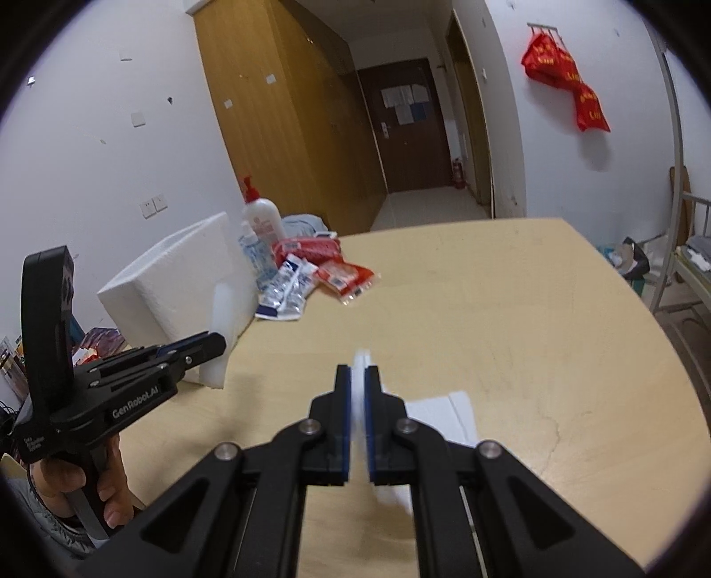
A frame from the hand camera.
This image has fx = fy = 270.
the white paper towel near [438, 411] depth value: 20.3 centimeters
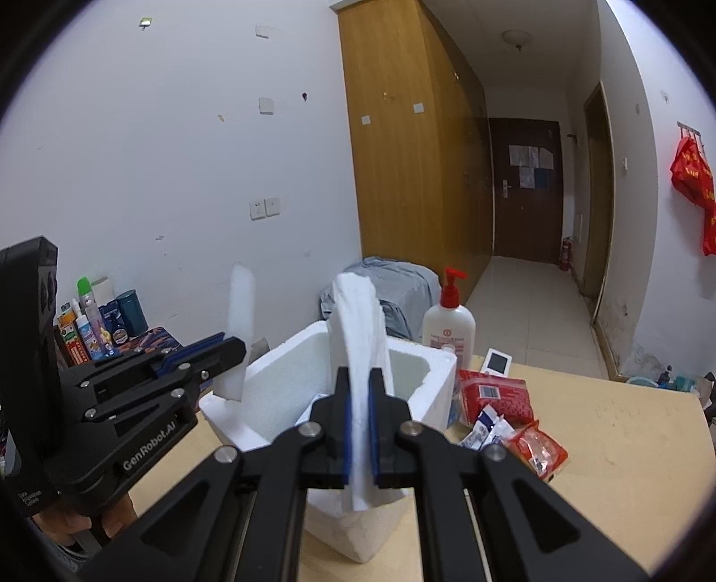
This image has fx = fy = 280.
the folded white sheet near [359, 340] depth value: 13.1 centimeters
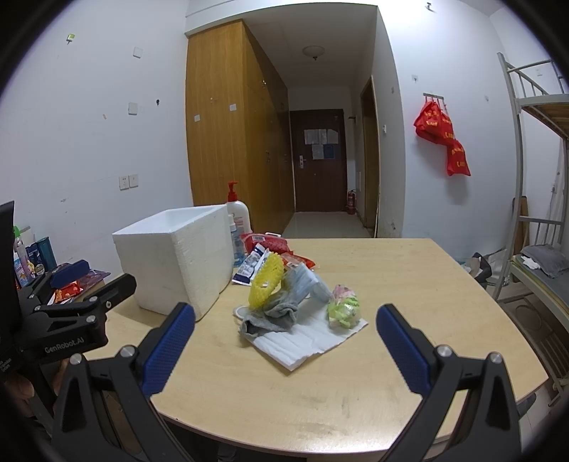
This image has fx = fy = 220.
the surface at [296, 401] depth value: 19.2 centimeters
